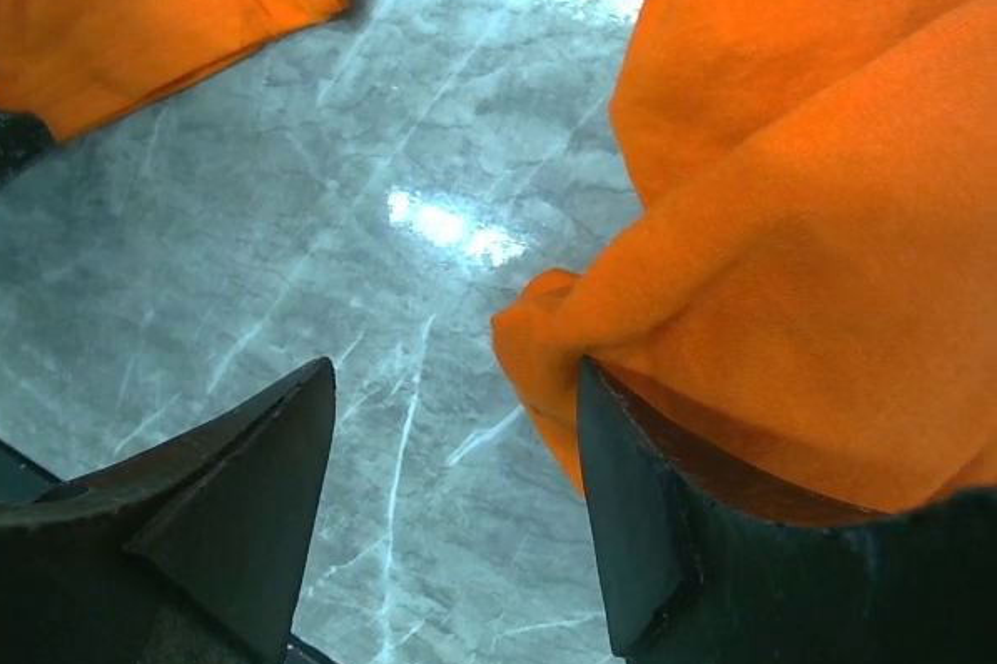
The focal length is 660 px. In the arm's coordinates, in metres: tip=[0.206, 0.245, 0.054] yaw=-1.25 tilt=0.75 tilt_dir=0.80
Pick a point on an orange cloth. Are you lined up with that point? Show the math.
Orange cloth: pixel (89, 9)
Going straight down, the gripper lands at: (496, 346)
Error right in the image ≈ -0.147 m
Error up in the image ≈ 0.095 m
Image right, in the arm's axes = (cos(yaw), sin(yaw)) = (cos(-1.25), sin(-1.25)) = (0.315, -0.949)
Image up, in the arm's axes = (-sin(yaw), cos(yaw)) = (0.949, 0.315)
Move = error right · image right + error up · image up = -0.147 · (0.315, -0.949) + 0.095 · (0.949, 0.315) = (0.044, 0.169) m
Goal = tip + move = (0.206, 0.245) + (0.044, 0.169) = (0.250, 0.414) m
Distance to move = √(0.044² + 0.169²) = 0.175 m
Lined up (within 0.02 m)? 0.175 ≥ 0.02, so no
